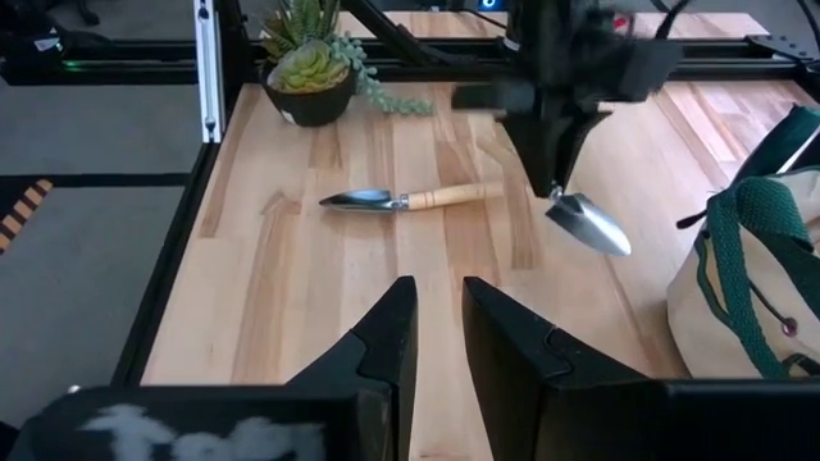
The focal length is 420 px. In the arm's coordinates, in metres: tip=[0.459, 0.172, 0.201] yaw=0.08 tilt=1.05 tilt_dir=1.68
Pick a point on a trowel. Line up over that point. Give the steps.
Trowel: at (573, 211)
Spot straight below the gripper: below the picture
Offset right in the picture ≈ 0.115 m
Offset up in the picture ≈ 0.169 m
Picture right, in the arm's axes = (cos(yaw), sin(yaw)) = (cos(0.08), sin(0.08)) = (0.997, 0.080)
Picture up, in the arm's axes = (-sin(yaw), cos(yaw)) = (-0.080, 0.997)
Move = offset right × picture right + offset up × picture up = 0.115 × (0.997, 0.080) + 0.169 × (-0.080, 0.997) = (0.101, 0.178) m
Target = tip + move = (0.459, 0.172) + (0.101, 0.178) = (0.560, 0.350) m
Length of the move = √(0.101² + 0.178²) = 0.205 m
Lined up before moving (within 0.02 m)? 0.205 ≥ 0.02, so no
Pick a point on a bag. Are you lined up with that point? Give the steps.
Bag: at (745, 287)
Spot straight below the gripper: below the picture
Offset right in the picture ≈ 0.164 m
Offset up in the picture ≈ 0.062 m
Picture right, in the arm's axes = (cos(yaw), sin(yaw)) = (cos(0.08), sin(0.08)) = (0.997, 0.080)
Picture up, in the arm's axes = (-sin(yaw), cos(yaw)) = (-0.080, 0.997)
Move = offset right × picture right + offset up × picture up = 0.164 × (0.997, 0.080) + 0.062 × (-0.080, 0.997) = (0.159, 0.075) m
Target = tip + move = (0.459, 0.172) + (0.159, 0.075) = (0.618, 0.247) m
Length of the move = √(0.159² + 0.075²) = 0.176 m
Lined up (within 0.02 m)? 0.176 ≥ 0.02, so no
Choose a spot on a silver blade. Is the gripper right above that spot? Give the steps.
Silver blade: at (372, 200)
Spot straight below the gripper: below the picture
Offset right in the picture ≈ -0.053 m
Offset up in the picture ≈ 0.213 m
Picture right, in the arm's axes = (cos(yaw), sin(yaw)) = (cos(0.08), sin(0.08)) = (0.997, 0.080)
Picture up, in the arm's axes = (-sin(yaw), cos(yaw)) = (-0.080, 0.997)
Move = offset right × picture right + offset up × picture up = -0.053 × (0.997, 0.080) + 0.213 × (-0.080, 0.997) = (-0.070, 0.208) m
Target = tip + move = (0.459, 0.172) + (-0.070, 0.208) = (0.389, 0.380) m
Length of the move = √((-0.070)² + 0.208²) = 0.219 m
Lined up (within 0.02 m)? 0.219 ≥ 0.02, so no
